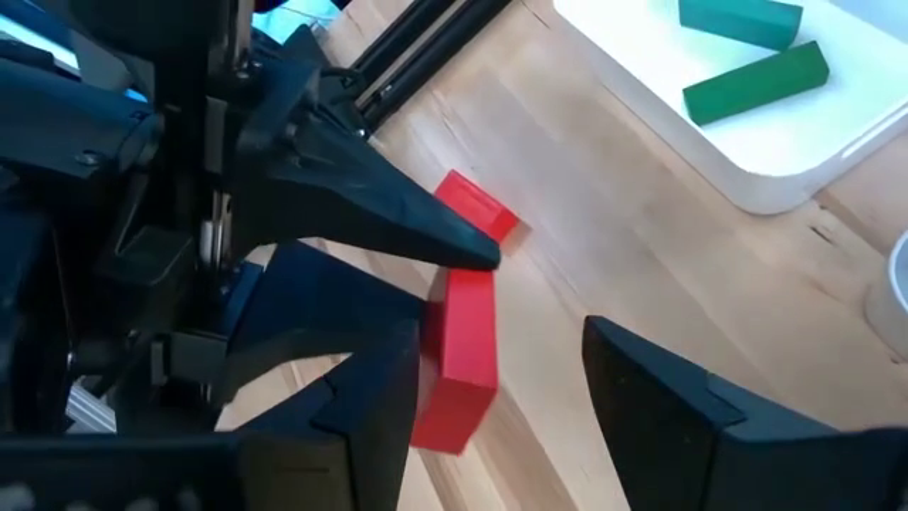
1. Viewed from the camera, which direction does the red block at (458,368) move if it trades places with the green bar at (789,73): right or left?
Right
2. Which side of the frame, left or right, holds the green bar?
Right
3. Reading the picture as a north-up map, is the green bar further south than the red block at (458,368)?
No
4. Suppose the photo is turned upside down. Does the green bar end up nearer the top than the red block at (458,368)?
No
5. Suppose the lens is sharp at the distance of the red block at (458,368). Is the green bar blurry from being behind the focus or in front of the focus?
Behind the focus
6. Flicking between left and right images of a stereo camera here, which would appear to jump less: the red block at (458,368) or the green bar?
The green bar
